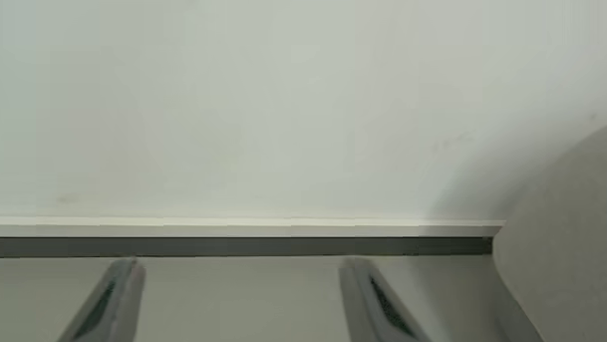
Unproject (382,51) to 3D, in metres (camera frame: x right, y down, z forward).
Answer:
(0.085, -0.131, 0.579)

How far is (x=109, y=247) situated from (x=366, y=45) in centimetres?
41.3

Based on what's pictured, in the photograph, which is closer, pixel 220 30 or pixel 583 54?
pixel 220 30

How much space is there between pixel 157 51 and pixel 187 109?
0.243 ft

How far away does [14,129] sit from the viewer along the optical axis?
0.509 meters

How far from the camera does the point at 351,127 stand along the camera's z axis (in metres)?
0.630

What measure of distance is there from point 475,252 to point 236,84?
507mm

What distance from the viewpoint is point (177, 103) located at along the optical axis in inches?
21.56

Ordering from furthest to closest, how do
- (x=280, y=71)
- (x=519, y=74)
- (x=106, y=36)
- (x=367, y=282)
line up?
(x=519, y=74) → (x=280, y=71) → (x=106, y=36) → (x=367, y=282)

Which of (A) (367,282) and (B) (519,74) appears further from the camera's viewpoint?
(B) (519,74)

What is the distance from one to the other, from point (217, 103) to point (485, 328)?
48.4 cm

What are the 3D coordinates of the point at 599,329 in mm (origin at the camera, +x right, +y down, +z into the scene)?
(291, 158, 507)

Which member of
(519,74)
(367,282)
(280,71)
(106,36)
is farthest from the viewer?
(519,74)

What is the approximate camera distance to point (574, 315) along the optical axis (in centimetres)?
53.6

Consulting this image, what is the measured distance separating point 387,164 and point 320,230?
13.0 centimetres

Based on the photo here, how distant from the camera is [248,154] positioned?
0.613m

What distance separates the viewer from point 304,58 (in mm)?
559

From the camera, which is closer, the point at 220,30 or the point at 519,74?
the point at 220,30

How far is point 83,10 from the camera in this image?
464 mm

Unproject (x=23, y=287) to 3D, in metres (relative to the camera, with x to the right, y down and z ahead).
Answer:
(-0.358, 0.147, 0.568)

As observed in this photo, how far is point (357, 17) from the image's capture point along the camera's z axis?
0.549m

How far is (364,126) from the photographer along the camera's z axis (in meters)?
0.636

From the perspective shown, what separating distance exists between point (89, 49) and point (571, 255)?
547 millimetres
